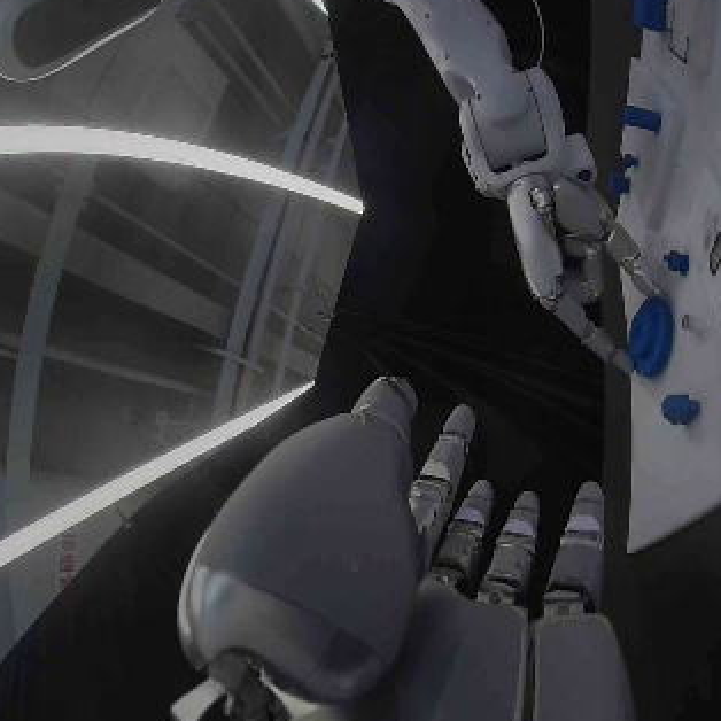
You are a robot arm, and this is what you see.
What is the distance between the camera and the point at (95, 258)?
158.7 cm
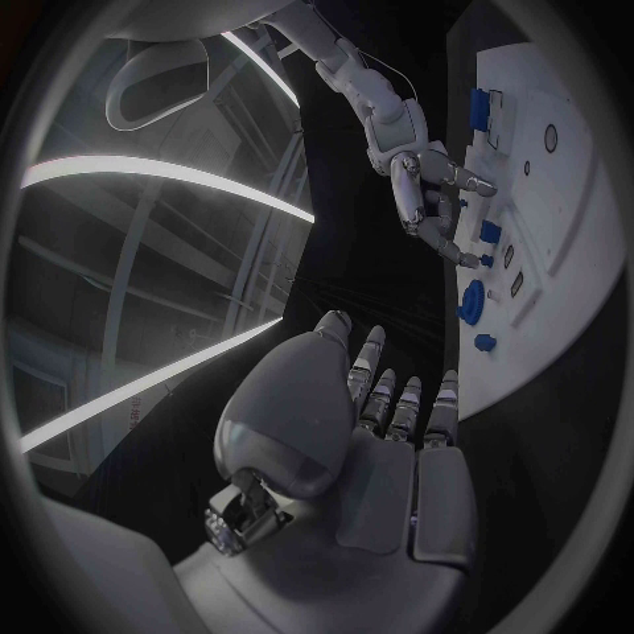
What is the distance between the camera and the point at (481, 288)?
18.0 cm
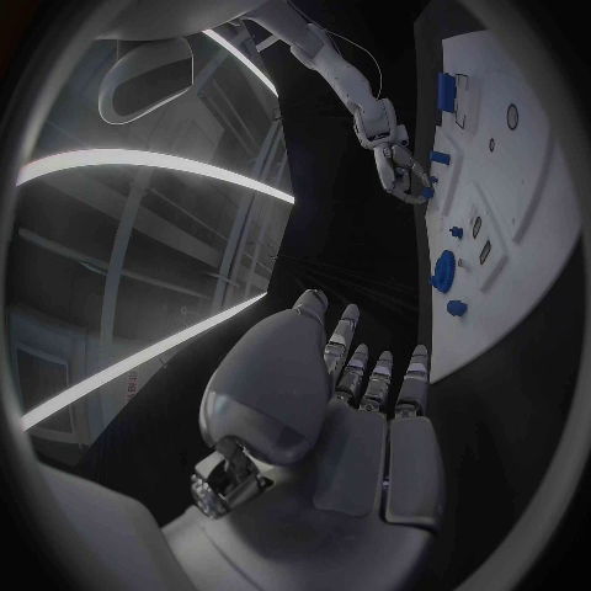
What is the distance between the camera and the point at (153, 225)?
151.4 cm
